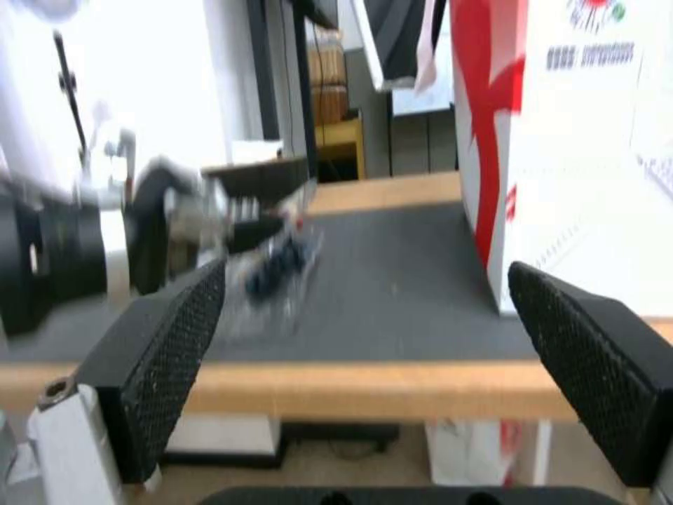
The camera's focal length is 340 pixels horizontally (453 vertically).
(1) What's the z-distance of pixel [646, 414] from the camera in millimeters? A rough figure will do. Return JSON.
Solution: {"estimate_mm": 72}
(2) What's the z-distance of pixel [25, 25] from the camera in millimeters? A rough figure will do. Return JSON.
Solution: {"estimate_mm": 892}
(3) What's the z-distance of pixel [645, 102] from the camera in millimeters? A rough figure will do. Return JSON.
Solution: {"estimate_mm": 260}
